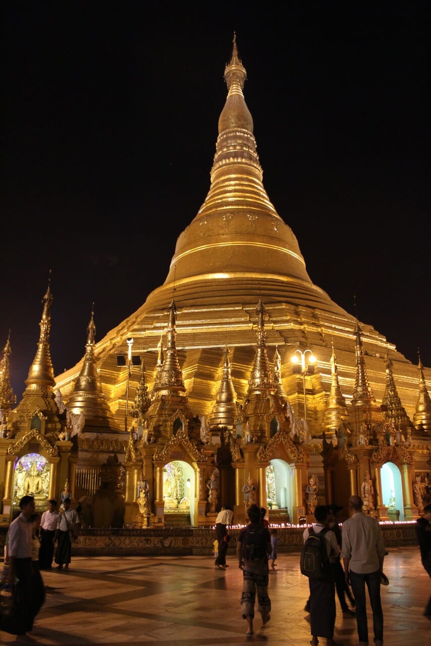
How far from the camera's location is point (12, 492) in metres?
17.7

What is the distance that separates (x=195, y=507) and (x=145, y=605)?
10.4 meters

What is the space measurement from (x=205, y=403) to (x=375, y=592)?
75.8ft

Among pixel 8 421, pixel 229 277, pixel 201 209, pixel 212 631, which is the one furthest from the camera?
pixel 201 209

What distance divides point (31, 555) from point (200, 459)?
40.4ft

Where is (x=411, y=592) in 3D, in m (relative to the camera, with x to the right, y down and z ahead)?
(2.98, 4.09, 9.09)

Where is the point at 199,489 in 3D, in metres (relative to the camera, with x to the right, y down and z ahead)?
(-0.49, 5.16, 18.52)

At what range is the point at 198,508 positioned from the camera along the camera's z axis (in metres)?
18.2

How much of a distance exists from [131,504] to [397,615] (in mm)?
11948

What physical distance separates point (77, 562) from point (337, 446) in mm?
11694

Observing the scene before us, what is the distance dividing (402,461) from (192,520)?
8.43 meters

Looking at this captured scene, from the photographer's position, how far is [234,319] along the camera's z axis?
34.2 meters

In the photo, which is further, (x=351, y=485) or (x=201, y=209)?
(x=201, y=209)

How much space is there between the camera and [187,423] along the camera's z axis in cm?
1914

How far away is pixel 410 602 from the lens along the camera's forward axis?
8305 millimetres

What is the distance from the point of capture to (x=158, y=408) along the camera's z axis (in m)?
19.9

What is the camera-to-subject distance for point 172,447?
18.5 meters

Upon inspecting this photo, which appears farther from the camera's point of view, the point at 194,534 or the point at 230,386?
the point at 230,386

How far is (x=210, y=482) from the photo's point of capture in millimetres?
18625

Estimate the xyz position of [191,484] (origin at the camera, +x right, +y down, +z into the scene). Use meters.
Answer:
(-0.76, 5.13, 19.00)

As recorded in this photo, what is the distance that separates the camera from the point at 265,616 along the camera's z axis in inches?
273

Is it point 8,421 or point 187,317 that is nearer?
point 8,421

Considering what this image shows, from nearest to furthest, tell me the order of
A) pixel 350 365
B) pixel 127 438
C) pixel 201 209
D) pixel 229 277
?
pixel 127 438
pixel 350 365
pixel 229 277
pixel 201 209
